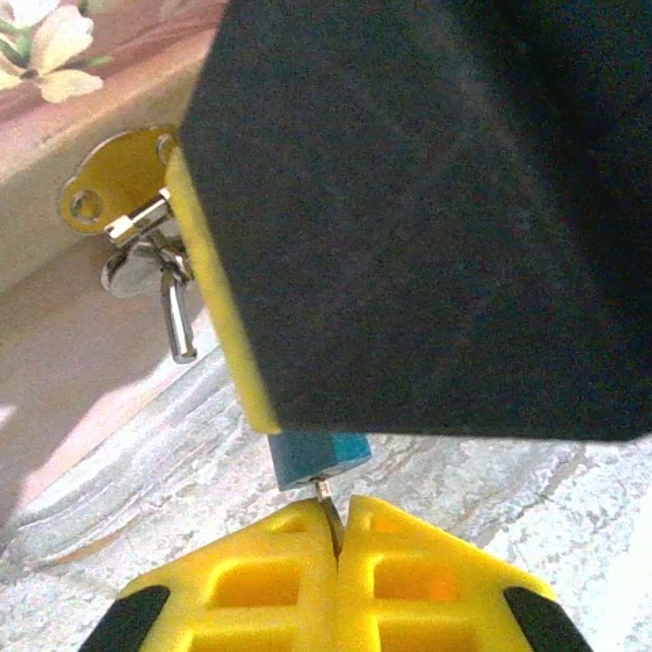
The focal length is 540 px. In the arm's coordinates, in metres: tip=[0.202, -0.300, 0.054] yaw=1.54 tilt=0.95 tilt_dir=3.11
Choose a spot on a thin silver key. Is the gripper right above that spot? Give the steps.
Thin silver key: pixel (325, 496)
Going straight down, the gripper lands at: (336, 527)
Gap right in the image: about -0.002 m
Gap up in the image: about 0.004 m
Image right, in the arm's axes = (cos(yaw), sin(yaw)) = (cos(1.54), sin(1.54)) = (0.031, 1.000)
Image up, in the arm's axes = (-sin(yaw), cos(yaw)) = (-1.000, 0.031)
Move = gap right * image right + gap up * image up = -0.002 * (0.031, 1.000) + 0.004 * (-1.000, 0.031) = (-0.004, -0.002) m
Goal = tip + move = (0.202, -0.300) + (-0.004, -0.002) = (0.198, -0.302) m
Length of the move = sqrt((-0.004)^2 + (-0.002)^2) = 0.004 m
Lined up (within 0.02 m)? 0.004 < 0.02, so yes
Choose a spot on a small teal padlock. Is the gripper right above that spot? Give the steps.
Small teal padlock: pixel (317, 455)
Going straight down, the gripper lands at: (336, 527)
Gap right in the image: about -0.003 m
Gap up in the image: about 0.009 m
Image right, in the arm's axes = (cos(yaw), sin(yaw)) = (cos(1.54), sin(1.54)) = (0.031, 1.000)
Image up, in the arm's axes = (-sin(yaw), cos(yaw)) = (-1.000, 0.031)
Move = gap right * image right + gap up * image up = -0.003 * (0.031, 1.000) + 0.009 * (-1.000, 0.031) = (-0.009, -0.003) m
Goal = tip + move = (0.202, -0.300) + (-0.009, -0.003) = (0.193, -0.303) m
Length of the move = sqrt((-0.009)^2 + (-0.003)^2) = 0.009 m
Lined up (within 0.02 m)? 0.009 < 0.02, so yes
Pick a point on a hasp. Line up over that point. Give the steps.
Hasp: pixel (116, 178)
Going straight down, the gripper lands at: (336, 527)
Gap right in the image: about -0.034 m
Gap up in the image: about 0.046 m
Image right, in the arm's axes = (cos(yaw), sin(yaw)) = (cos(1.54), sin(1.54)) = (0.031, 1.000)
Image up, in the arm's axes = (-sin(yaw), cos(yaw)) = (-1.000, 0.031)
Move = gap right * image right + gap up * image up = -0.034 * (0.031, 1.000) + 0.046 * (-1.000, 0.031) = (-0.047, -0.033) m
Goal = tip + move = (0.202, -0.300) + (-0.047, -0.033) = (0.155, -0.333) m
Length of the move = sqrt((-0.047)^2 + (-0.033)^2) = 0.057 m
Lined up already (within 0.02 m)? 0.057 >= 0.02, so no
